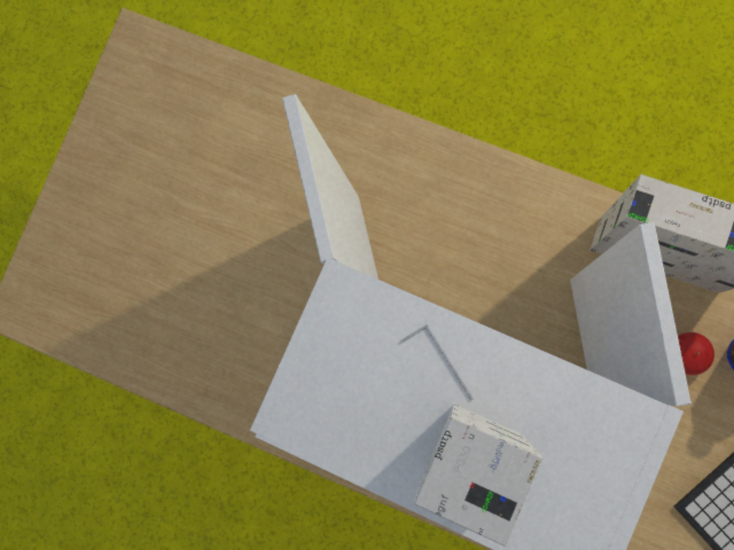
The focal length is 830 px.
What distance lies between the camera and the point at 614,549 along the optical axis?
74.4 cm

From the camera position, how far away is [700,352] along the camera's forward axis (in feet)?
3.885

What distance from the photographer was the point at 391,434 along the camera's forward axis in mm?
778

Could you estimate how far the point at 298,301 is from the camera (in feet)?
4.330

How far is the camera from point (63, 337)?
1358mm

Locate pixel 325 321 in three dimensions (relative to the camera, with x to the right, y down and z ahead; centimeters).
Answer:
(-4.0, 4.5, 79.7)

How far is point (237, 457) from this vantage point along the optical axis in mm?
2015

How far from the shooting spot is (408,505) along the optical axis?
2.523 feet

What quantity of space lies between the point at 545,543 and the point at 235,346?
2.281 ft

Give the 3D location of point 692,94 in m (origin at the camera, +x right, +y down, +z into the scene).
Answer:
(0.785, -0.436, 1.985)

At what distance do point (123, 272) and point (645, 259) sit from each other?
0.883 m

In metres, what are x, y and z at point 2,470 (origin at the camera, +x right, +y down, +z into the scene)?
(-0.912, 0.490, 2.080)

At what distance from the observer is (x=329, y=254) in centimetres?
80.3

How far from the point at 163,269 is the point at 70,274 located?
6.23 inches

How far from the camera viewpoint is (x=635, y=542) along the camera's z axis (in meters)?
1.222
